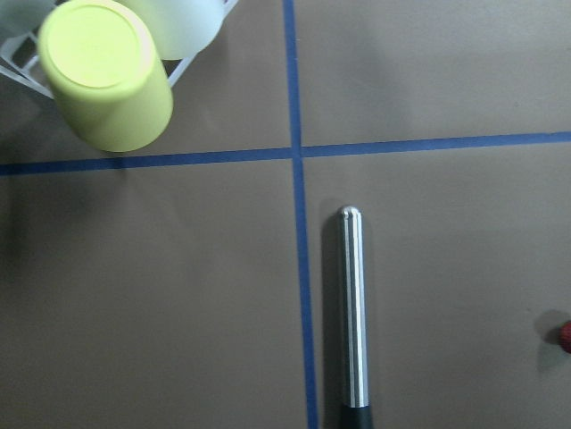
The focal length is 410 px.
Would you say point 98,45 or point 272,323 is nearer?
point 98,45

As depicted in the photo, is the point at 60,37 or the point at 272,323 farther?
the point at 272,323

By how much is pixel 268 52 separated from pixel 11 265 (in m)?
0.294

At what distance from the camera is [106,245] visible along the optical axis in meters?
0.365

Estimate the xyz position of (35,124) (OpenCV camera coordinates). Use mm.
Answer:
(-219, -81, 362)

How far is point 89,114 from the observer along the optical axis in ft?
0.749

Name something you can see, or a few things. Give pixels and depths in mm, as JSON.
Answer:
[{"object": "metal rod", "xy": [353, 313], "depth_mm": 360}]

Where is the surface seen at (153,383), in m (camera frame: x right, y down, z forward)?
(-0.117, 0.148, 0.367)

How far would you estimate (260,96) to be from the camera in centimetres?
37.0

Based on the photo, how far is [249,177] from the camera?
370mm

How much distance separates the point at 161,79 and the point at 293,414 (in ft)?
0.981

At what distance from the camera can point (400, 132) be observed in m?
0.375

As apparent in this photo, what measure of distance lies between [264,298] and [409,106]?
8.52 inches

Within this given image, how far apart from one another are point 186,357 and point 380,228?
0.208 m

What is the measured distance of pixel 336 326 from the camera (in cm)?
37.4

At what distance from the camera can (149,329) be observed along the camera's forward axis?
14.45 inches

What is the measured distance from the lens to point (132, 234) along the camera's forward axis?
14.41 inches
